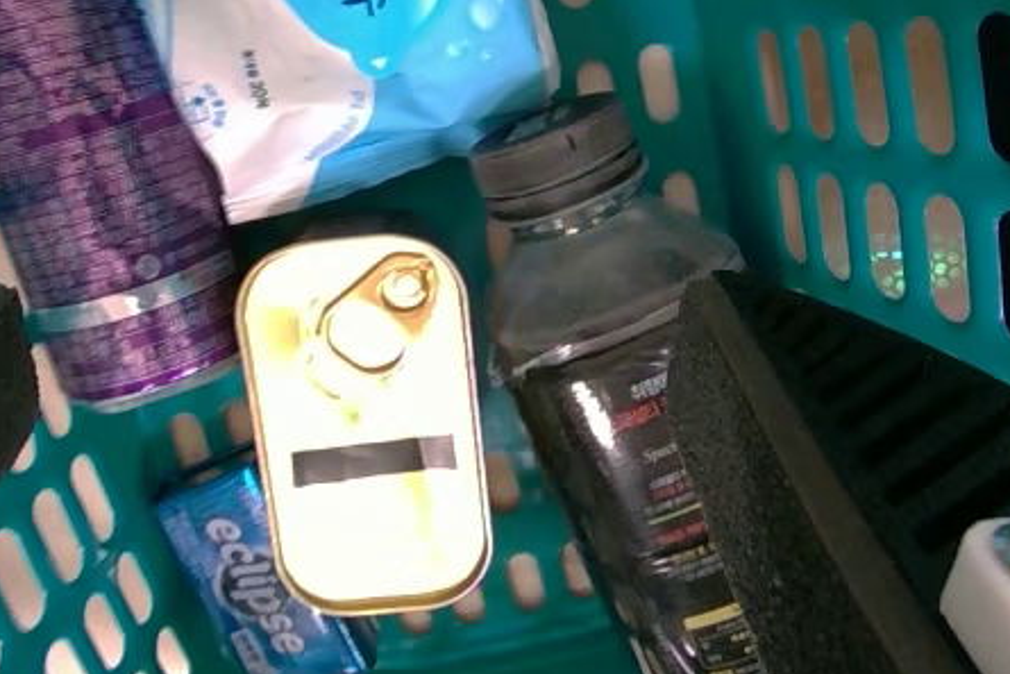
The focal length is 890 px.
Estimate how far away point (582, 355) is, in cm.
20.2
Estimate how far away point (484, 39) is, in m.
0.215
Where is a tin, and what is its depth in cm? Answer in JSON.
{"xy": [366, 473], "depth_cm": 22.8}
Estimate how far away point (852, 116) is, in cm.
19.3
